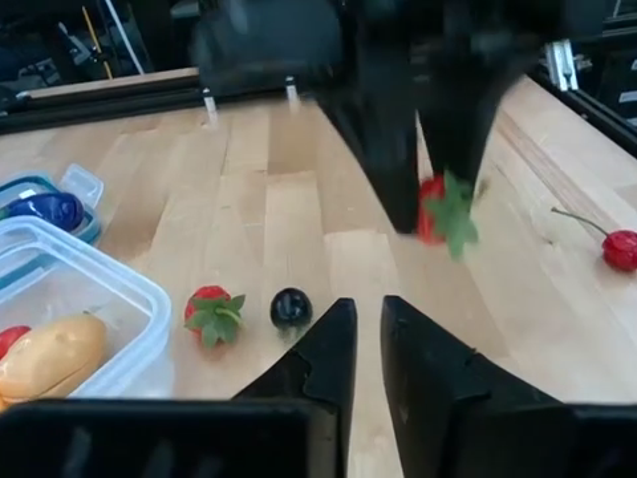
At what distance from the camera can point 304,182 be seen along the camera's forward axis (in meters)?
0.399

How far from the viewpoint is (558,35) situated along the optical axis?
7.30 inches

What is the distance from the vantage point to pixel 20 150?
528mm

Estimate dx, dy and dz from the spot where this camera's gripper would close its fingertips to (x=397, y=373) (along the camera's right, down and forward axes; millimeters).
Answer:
(3, 7, -24)

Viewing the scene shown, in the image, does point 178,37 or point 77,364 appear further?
point 178,37

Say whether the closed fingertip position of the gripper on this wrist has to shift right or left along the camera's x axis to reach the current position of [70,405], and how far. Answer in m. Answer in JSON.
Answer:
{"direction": "left", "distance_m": 0.034}

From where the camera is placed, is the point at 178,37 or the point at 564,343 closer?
the point at 564,343

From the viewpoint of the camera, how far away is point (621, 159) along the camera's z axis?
371mm

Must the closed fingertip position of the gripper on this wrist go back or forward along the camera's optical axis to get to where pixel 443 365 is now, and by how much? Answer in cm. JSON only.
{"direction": "back", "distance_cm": 4.0}

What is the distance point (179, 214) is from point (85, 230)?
75mm

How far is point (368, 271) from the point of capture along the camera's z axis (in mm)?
299

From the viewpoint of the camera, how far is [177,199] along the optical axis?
0.402 metres

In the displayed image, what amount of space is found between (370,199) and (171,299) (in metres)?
0.177

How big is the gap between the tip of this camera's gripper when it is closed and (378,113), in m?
0.086

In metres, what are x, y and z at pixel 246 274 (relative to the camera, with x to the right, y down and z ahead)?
(-0.052, 0.025, 0.313)

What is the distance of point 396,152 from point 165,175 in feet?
1.061

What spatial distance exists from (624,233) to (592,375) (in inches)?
4.31

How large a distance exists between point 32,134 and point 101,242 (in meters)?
0.310

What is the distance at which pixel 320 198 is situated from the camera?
0.377 meters

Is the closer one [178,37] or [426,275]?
[426,275]

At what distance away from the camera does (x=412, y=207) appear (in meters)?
0.196

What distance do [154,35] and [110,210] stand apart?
56.6 centimetres

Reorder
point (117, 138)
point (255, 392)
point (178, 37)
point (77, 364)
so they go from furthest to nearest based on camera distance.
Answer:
point (178, 37), point (117, 138), point (77, 364), point (255, 392)

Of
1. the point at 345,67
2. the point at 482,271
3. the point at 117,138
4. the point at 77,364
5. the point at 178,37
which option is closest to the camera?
the point at 345,67

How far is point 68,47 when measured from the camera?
2.004m

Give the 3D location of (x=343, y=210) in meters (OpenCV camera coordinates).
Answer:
(0.021, -0.024, 0.359)

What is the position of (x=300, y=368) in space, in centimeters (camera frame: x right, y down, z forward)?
(-0.3, 2.1, 6.8)
